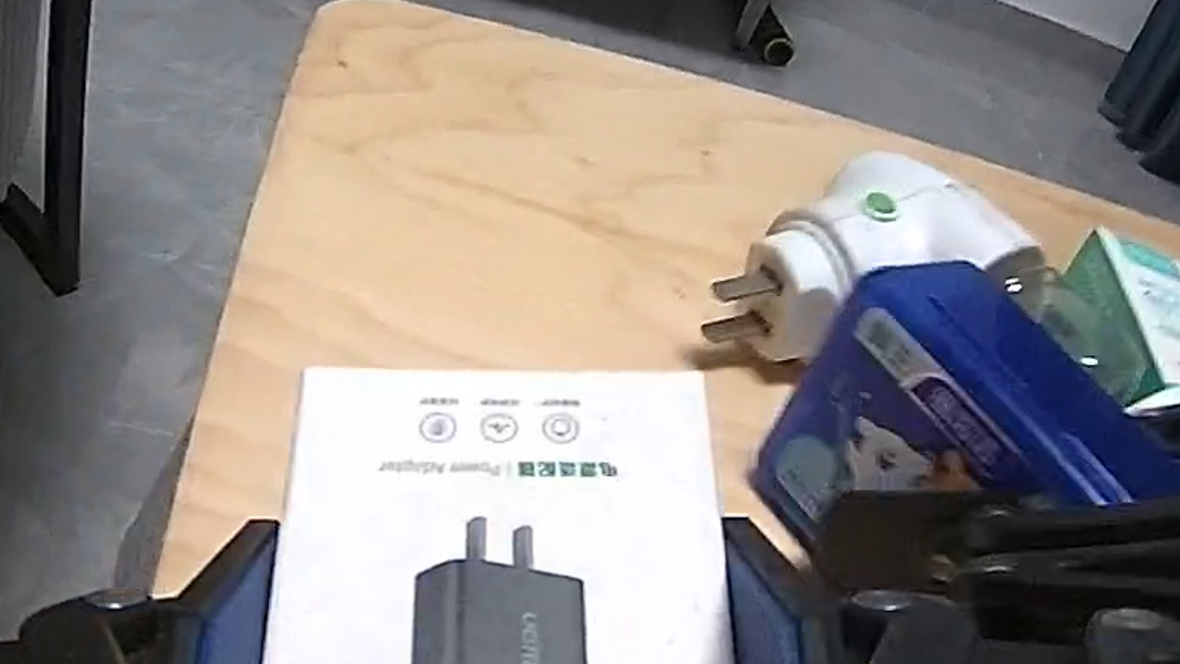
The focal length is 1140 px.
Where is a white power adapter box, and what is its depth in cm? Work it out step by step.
Pixel: (496, 602)
Endpoints: (268, 630), (729, 629)
Size in the image = √((729 − 268)² + (630 − 629)²) = 461 px
Physical size ≈ 5.0 cm
Distance = focal length × physical size ÷ size in the image = 1140 × 5.0 ÷ 461 = 12.4 cm
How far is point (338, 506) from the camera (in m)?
0.13
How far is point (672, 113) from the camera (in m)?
0.39
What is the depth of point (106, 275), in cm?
81.6
